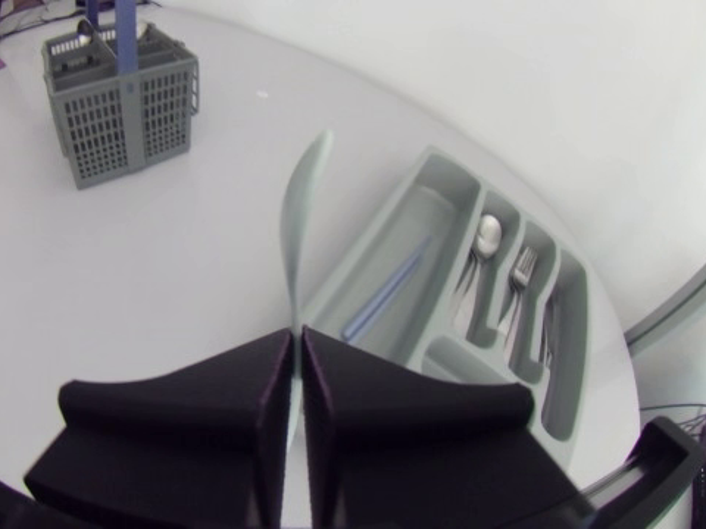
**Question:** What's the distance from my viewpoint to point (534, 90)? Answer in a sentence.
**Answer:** Point (534, 90) is at a depth of 50.5cm.

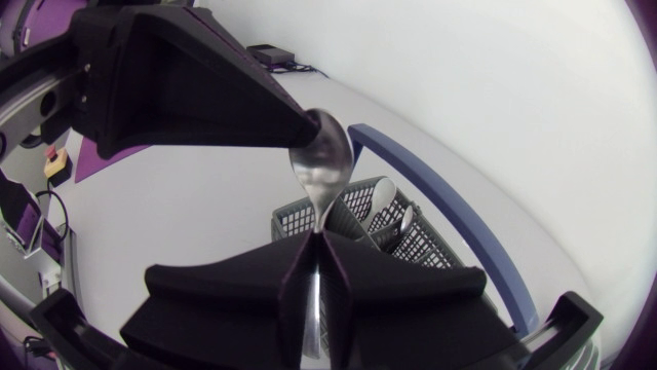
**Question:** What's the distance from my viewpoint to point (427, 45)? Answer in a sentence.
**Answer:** Point (427, 45) is at a depth of 52.8cm.

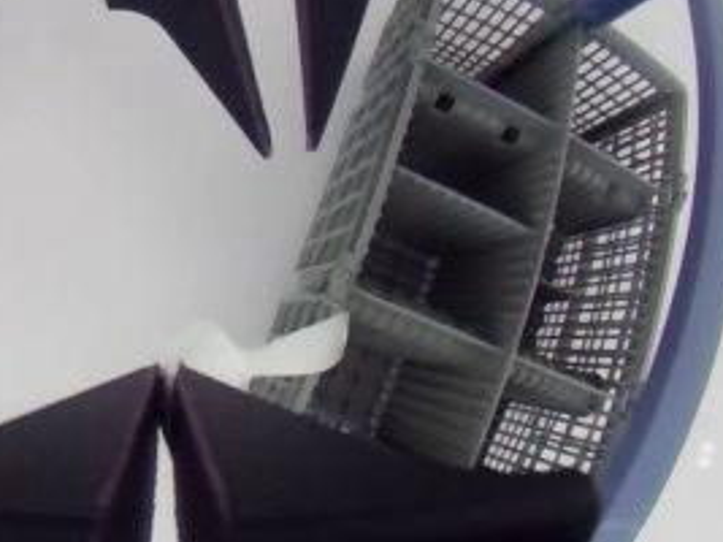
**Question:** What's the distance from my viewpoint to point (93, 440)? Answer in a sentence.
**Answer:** Point (93, 440) is at a depth of 6.1cm.

